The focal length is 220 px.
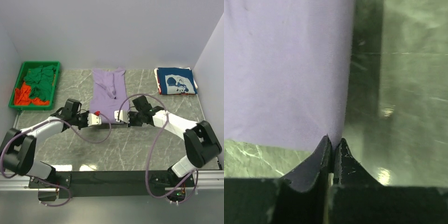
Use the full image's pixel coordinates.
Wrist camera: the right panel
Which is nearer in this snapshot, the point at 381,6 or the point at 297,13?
the point at 381,6

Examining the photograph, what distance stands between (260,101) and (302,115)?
51mm

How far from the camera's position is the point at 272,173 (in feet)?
0.763

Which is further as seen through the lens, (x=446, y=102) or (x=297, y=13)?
(x=297, y=13)

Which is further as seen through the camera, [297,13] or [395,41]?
[297,13]

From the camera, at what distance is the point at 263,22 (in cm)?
21.9

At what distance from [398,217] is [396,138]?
0.517ft

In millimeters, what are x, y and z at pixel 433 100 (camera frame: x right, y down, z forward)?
(77, -9, 169)

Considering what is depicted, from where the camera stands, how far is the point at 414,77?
17.3 centimetres

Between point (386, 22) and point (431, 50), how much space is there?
0.043 meters

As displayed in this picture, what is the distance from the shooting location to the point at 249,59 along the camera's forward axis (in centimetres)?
23.0

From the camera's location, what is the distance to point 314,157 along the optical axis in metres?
0.106

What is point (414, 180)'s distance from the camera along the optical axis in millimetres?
178

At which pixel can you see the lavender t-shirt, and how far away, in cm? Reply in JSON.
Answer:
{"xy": [261, 64], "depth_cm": 22.5}

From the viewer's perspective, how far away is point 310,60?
203mm

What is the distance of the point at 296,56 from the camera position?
0.209m

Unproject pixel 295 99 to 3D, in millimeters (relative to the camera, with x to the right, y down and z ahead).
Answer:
(-39, -12, 214)

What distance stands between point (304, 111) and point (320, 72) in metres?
0.041
